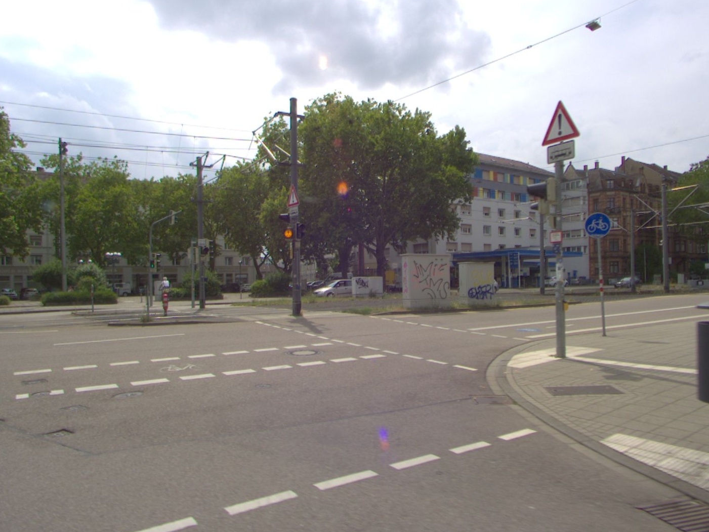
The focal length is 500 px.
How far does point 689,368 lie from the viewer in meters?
7.75

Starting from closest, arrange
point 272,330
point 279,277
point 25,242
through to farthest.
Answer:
point 272,330, point 279,277, point 25,242

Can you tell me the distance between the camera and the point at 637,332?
12953mm

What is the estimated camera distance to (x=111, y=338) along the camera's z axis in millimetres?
12285

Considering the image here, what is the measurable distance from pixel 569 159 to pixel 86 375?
29.4ft

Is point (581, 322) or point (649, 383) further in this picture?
point (581, 322)

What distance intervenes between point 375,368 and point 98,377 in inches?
170

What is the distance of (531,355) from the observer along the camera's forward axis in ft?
31.4

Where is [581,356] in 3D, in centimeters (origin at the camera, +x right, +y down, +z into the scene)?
(428, 164, 931)

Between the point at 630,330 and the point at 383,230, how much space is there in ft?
134

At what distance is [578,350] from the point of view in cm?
1005

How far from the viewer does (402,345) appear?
11.1 m

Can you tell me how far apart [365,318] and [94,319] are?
32.8 feet

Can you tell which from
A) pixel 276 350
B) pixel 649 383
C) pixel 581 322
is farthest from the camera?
pixel 581 322

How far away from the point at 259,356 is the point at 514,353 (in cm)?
508

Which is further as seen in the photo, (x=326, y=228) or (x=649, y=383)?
(x=326, y=228)

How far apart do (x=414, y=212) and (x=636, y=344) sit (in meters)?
40.6

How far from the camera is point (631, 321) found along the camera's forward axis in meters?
16.5

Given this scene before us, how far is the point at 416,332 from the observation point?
13.3 metres

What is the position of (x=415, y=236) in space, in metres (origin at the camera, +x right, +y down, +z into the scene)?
(7.45, -3.50, 60.97)

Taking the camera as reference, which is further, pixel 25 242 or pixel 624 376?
pixel 25 242

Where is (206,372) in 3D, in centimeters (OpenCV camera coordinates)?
(-241, 167, 807)

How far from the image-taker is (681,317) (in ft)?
59.7
